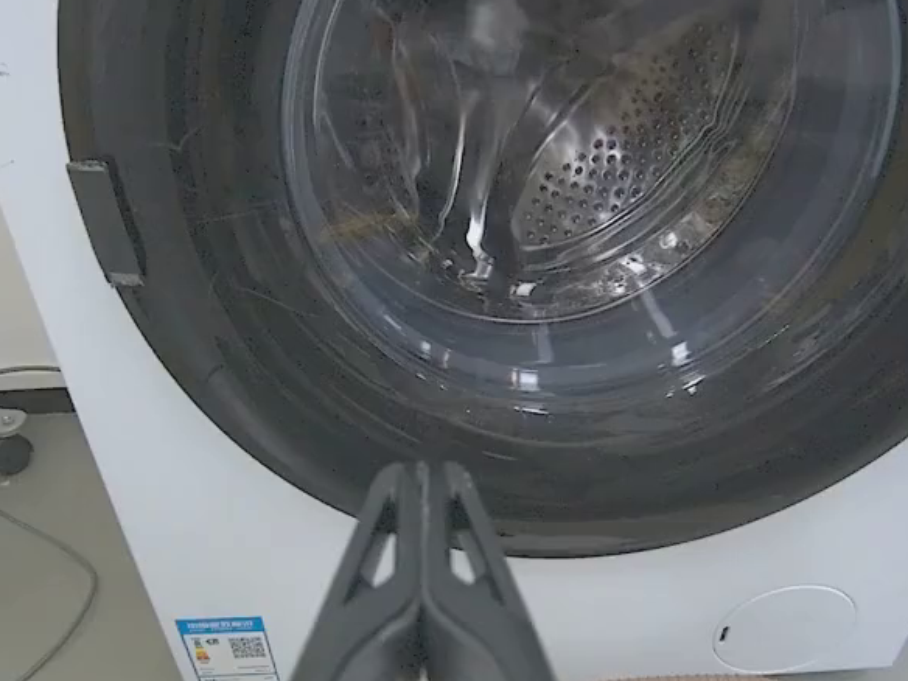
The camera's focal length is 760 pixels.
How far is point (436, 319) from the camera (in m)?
0.481
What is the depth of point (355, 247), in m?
0.447
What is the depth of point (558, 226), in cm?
46.1
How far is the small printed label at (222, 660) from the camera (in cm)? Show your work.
Physical span ≈ 6.8 cm
Endpoints: (192, 662), (273, 658)
Span in the image = sqrt((273 - 192)^2 + (662 - 658)^2) = 81 px
Distance from the camera = focal length * physical span / span in the image = 760 * 6.8 / 81 = 63.8 cm
